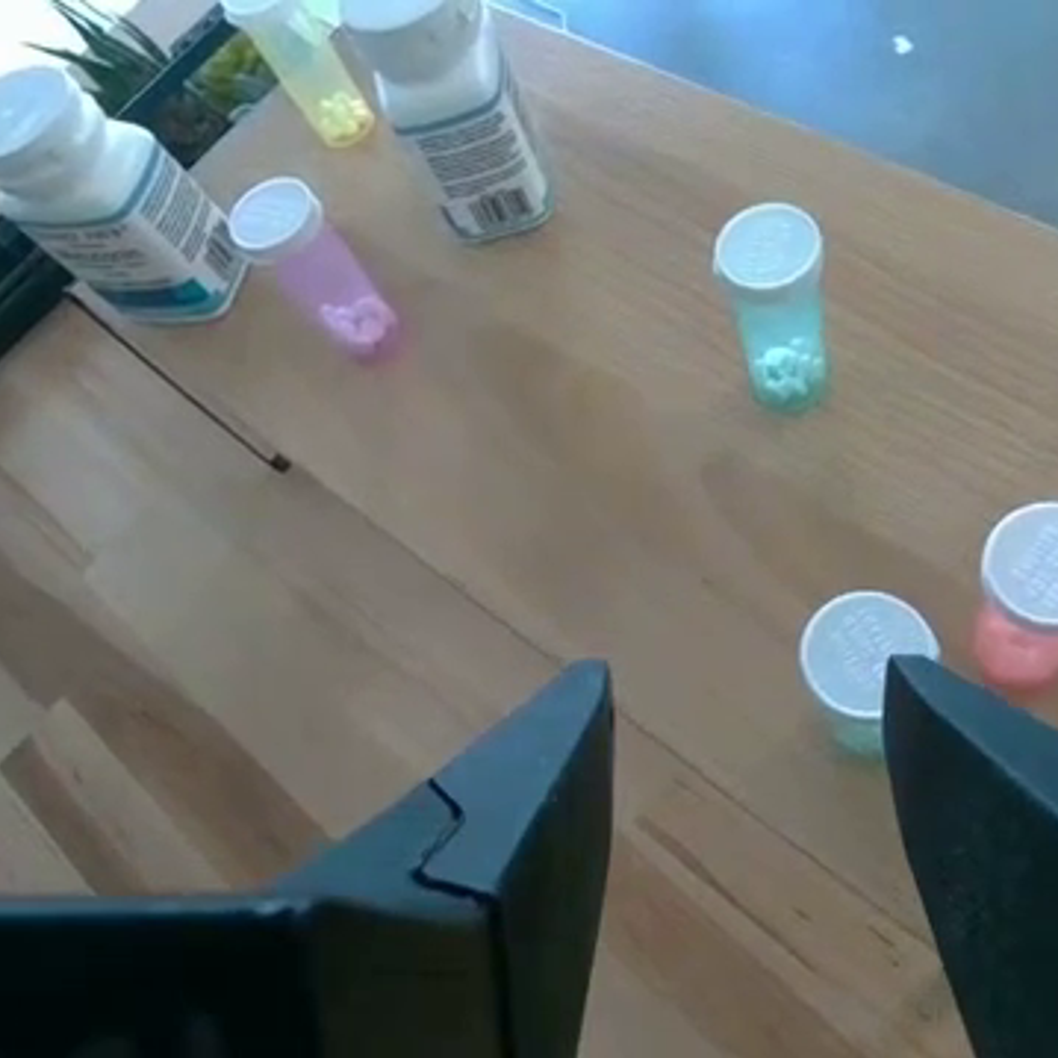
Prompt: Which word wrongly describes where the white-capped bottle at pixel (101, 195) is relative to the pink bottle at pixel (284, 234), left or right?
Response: right

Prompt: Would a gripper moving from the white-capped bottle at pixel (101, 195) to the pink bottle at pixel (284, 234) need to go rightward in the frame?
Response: yes

